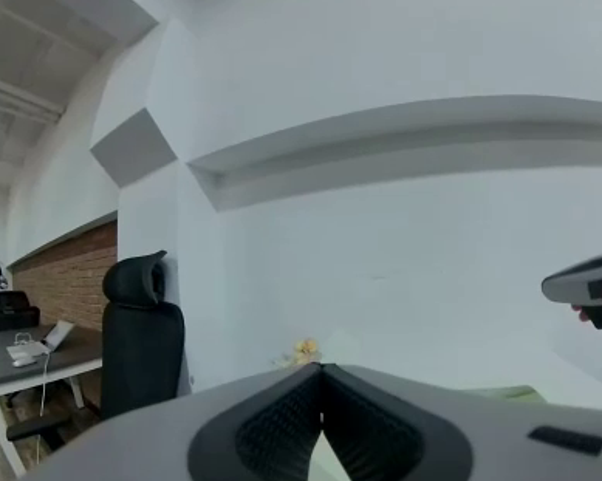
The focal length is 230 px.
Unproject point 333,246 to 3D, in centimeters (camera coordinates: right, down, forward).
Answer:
(9.9, 1.8, 70.5)

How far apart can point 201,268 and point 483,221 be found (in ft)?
2.918

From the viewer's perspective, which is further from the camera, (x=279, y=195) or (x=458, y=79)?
(x=279, y=195)

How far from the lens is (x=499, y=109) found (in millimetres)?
472

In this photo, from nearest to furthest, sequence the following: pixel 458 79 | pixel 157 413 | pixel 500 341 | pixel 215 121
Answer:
pixel 157 413, pixel 458 79, pixel 500 341, pixel 215 121

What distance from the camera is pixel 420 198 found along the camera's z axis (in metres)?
0.625

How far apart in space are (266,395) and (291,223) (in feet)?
2.265

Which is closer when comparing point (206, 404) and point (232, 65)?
point (206, 404)

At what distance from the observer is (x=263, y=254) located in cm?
78.5

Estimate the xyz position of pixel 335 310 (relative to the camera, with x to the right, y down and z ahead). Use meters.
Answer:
(0.103, 0.213, 0.688)

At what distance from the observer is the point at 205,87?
0.756m

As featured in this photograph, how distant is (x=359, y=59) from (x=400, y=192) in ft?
1.315

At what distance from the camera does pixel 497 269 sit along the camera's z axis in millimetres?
533

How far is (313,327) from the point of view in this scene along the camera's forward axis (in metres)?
0.707

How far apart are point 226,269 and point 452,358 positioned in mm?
802

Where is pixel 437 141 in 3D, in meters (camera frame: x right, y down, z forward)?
(0.406, -0.305, 0.614)

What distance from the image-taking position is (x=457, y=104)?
48.7cm

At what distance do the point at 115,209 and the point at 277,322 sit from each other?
3.029 feet

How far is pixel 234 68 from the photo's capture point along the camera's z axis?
71.4 centimetres

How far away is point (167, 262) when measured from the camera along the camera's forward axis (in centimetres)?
69.5

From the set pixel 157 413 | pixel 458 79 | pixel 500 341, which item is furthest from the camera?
pixel 500 341

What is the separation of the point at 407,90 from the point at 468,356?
0.754 metres

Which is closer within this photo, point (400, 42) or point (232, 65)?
point (400, 42)
